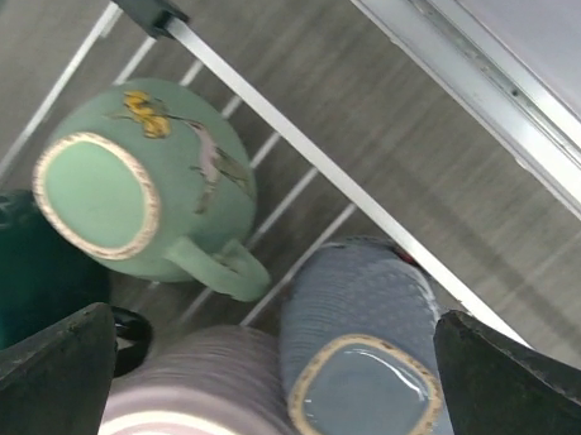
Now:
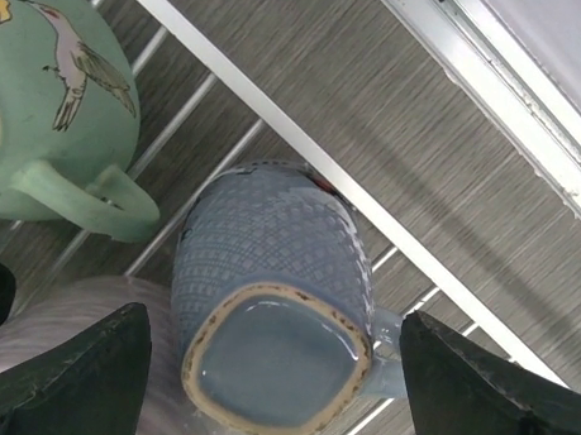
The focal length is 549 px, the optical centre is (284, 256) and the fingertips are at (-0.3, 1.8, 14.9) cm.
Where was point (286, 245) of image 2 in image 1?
[374, 306]
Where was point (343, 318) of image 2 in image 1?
[418, 364]
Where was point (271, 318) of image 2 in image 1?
[361, 363]
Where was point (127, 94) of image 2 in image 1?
[247, 183]
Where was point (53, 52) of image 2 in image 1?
[197, 155]
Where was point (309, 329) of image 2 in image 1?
[391, 373]
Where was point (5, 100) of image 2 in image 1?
[165, 193]
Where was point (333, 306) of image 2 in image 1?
[411, 355]
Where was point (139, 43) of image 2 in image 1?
[255, 142]
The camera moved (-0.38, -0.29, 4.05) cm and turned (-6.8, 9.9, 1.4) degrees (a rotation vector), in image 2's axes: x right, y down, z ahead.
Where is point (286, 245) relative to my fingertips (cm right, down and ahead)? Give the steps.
In image 1: (374, 306)
Lens distortion: small
Without the rotation = (374, 306) rotated by (6.8, -9.9, -1.4) degrees = (278, 239)
Disparity in x = 278 - 286 = -8 px, too small to triangulate
Estimated depth ≈ 14.6 cm
Right of the camera = (x - centre x) × depth / focal length = (286 - 284) × 14.6 / 549 = 0.1 cm
Down from the camera = (y - centre y) × depth / focal length = (245 - 256) × 14.6 / 549 = -0.3 cm
Offset = (right, down, depth) - fingertips = (0.1, -0.3, 14.6) - (-0.3, 1.8, 14.9) = (0.4, -2.1, -0.3) cm
If I closed now, would that point be between the fingertips? maybe
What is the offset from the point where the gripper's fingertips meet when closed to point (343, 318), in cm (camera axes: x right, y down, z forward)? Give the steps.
In image 1: (418, 364)
Lens distortion: small
Without the rotation = (418, 364) rotated by (6.8, -9.9, -1.4) degrees = (321, 293)
Disparity in y = 293 - 318 = -25 px
Pixels from centre = 293 - 256 = 37 px
Depth = (focal length × move down - pixels from centre × move ahead) / disparity = (549 × (-0.29) - 37 × 4.05) / (-25) = (-159.21 - 149.85) / (-25) = -309.06 / (-25) = 12.4 cm
Right of the camera = (x - centre x) × depth / focal length = (343 - 284) × 12.4 / 549 = 1.3 cm
Down from the camera = (y - centre y) × depth / focal length = (318 - 256) × 12.4 / 549 = 1.4 cm
Offset = (right, down, depth) - fingertips = (1.3, 1.4, 12.4) - (-0.3, 1.8, 14.9) = (1.6, -0.4, -2.5) cm
If I closed now, would that point be between the fingertips? no
